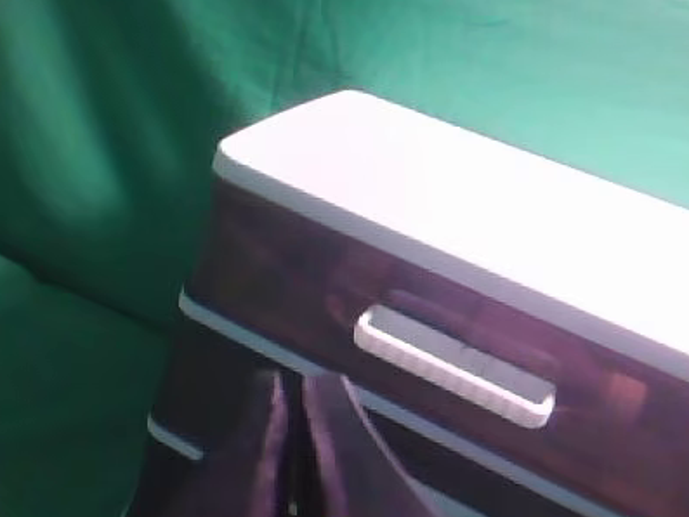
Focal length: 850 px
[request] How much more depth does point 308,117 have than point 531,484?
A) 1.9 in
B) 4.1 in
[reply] B)
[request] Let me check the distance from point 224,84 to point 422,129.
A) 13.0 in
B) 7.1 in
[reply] B)
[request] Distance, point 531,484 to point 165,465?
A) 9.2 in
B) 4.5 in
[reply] A)
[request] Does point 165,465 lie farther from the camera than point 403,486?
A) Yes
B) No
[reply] A)
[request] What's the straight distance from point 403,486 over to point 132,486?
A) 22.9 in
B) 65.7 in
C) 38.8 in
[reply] A)
